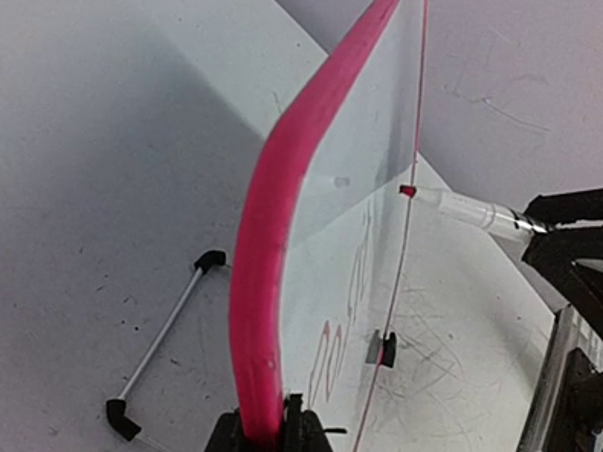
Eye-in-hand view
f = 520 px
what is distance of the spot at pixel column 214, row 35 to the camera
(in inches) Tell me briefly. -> The distance from the camera to the spot at pixel column 214, row 35 is 22.6in.
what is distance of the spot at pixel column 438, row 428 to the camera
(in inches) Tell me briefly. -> The distance from the camera to the spot at pixel column 438, row 428 is 16.5in.
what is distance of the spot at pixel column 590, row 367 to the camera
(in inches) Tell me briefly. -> The distance from the camera to the spot at pixel column 590, row 367 is 22.9in.
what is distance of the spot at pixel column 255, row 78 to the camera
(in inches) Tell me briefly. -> The distance from the camera to the spot at pixel column 255, row 78 is 22.4in.
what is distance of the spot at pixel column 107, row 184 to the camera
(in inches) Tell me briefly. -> The distance from the camera to the spot at pixel column 107, row 184 is 14.4in.
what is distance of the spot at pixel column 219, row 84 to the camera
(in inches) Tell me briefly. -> The distance from the camera to the spot at pixel column 219, row 84 is 20.5in.
